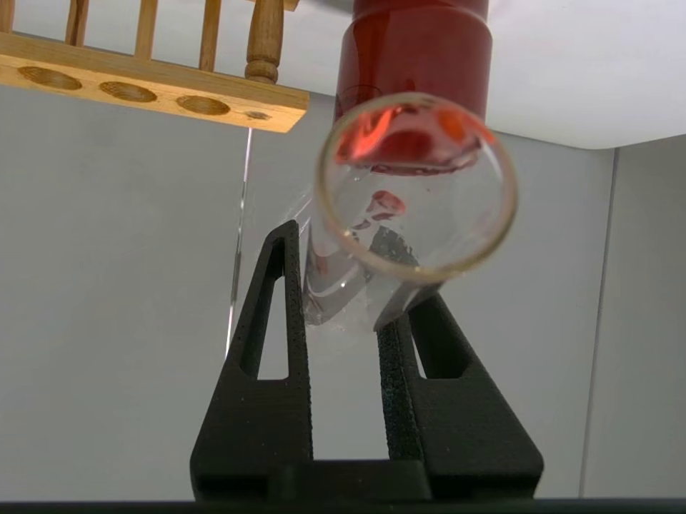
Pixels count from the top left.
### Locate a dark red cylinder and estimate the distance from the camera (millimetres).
x=416, y=51, 215 millimetres

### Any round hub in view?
no

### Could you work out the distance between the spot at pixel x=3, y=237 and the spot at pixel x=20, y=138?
79 millimetres

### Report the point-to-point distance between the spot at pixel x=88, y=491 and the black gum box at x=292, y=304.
not in the image

